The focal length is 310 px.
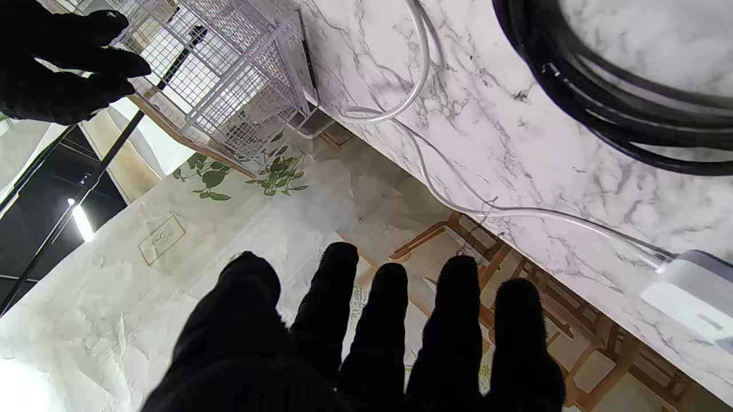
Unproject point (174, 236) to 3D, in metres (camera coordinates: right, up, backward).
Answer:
(-0.506, -0.047, -0.851)

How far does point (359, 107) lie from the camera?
1.416 feet

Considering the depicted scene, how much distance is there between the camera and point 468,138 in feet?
0.924

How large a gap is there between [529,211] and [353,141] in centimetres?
62.6

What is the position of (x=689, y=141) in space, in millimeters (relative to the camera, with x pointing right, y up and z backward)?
(137, 33, -128)

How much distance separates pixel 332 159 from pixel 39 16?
651 mm

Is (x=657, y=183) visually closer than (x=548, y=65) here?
No

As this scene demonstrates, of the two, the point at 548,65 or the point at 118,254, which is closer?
the point at 548,65

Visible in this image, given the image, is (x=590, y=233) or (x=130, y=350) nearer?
(x=590, y=233)

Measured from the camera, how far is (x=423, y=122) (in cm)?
32.3

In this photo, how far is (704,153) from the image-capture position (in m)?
0.136

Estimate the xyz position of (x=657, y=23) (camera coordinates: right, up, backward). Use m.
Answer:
(0.109, 0.072, -0.112)

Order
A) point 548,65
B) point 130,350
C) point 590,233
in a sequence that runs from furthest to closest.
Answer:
point 130,350, point 590,233, point 548,65

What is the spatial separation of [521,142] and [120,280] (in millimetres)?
988

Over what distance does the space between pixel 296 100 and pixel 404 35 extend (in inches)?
12.96

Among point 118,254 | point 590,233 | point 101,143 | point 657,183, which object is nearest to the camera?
point 657,183

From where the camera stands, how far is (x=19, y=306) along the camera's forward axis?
2.804 feet

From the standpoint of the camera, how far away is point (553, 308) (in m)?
0.619

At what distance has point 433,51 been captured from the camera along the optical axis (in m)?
0.220

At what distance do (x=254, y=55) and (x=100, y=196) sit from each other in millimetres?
3107

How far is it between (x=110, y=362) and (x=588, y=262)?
3.173 ft

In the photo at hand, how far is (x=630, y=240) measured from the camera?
22.5cm

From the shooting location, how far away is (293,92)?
0.493m
